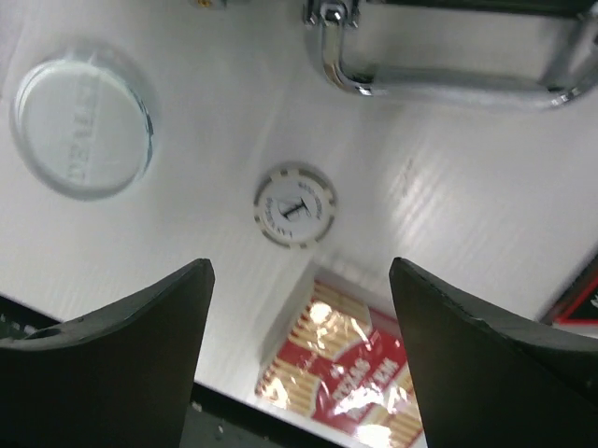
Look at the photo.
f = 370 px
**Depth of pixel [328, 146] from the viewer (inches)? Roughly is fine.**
About 7 inches.

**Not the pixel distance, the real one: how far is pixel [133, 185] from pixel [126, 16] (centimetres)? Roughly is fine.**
Just about 7 centimetres.

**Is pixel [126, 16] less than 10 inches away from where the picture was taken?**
Yes.

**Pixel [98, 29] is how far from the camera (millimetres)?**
159 millimetres from the camera.

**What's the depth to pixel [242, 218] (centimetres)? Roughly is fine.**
About 18 centimetres.

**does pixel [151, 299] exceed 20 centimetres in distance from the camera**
No.

